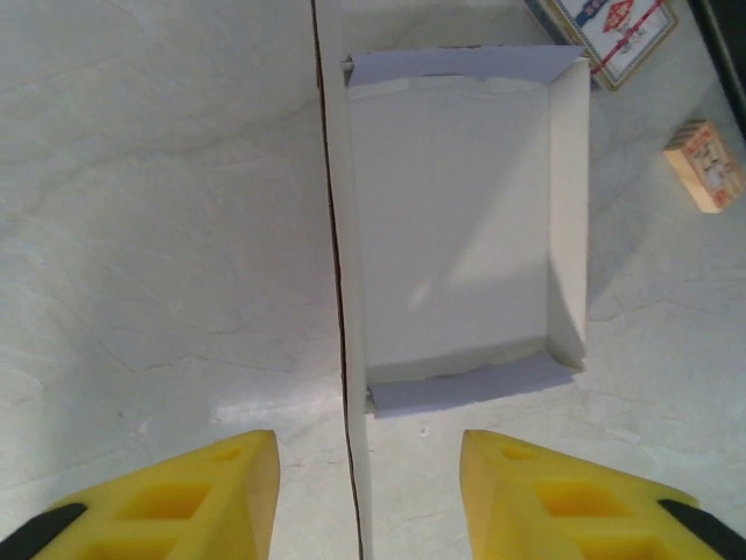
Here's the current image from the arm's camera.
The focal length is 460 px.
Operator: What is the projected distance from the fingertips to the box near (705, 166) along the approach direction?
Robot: 9.4 in
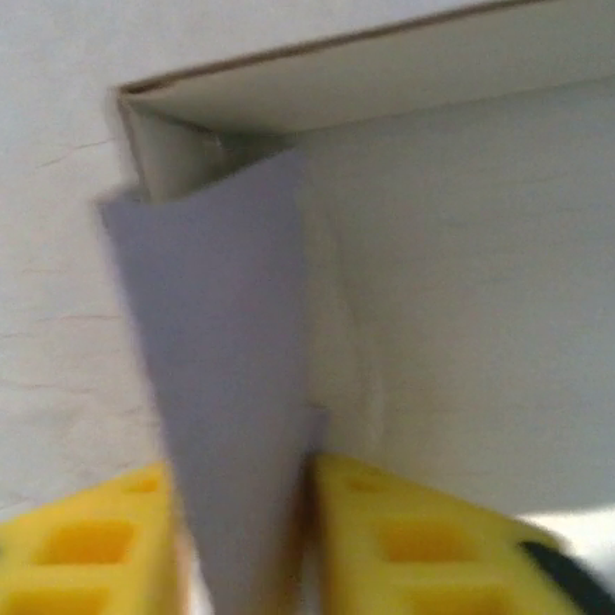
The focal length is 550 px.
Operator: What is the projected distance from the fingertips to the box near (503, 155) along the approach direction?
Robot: 1.2 in
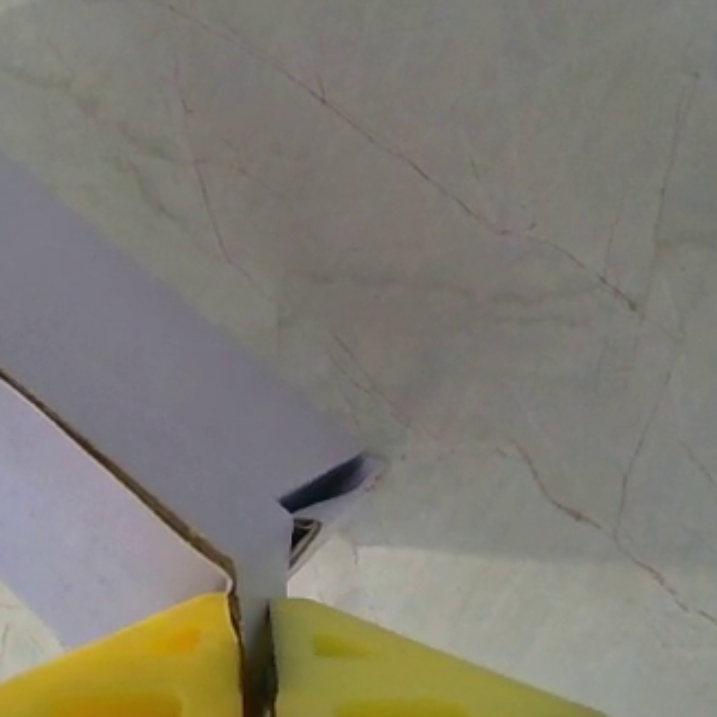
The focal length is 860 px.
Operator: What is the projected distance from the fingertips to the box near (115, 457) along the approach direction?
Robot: 0.6 in
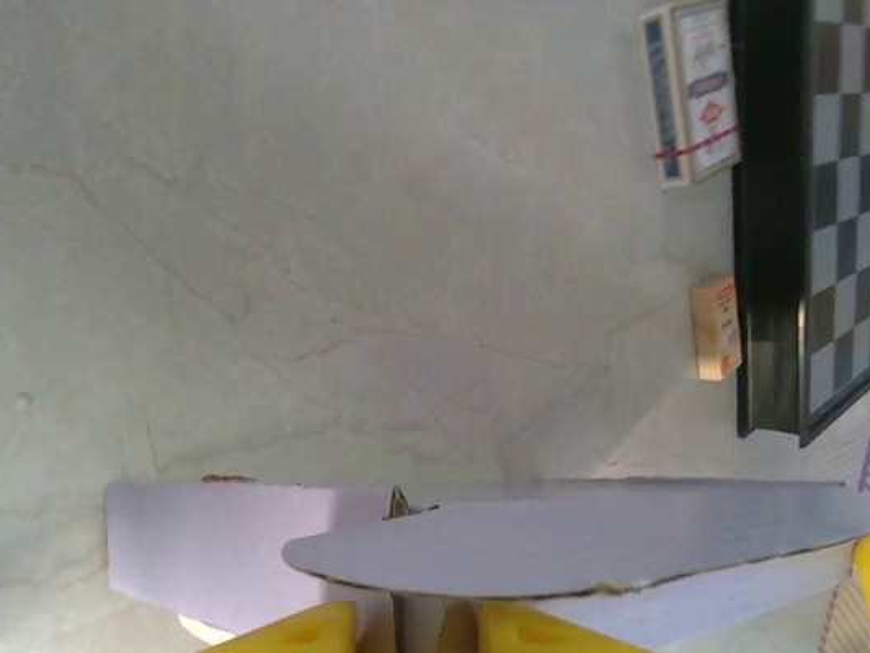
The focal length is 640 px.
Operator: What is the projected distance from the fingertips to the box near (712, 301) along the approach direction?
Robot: 11.7 in
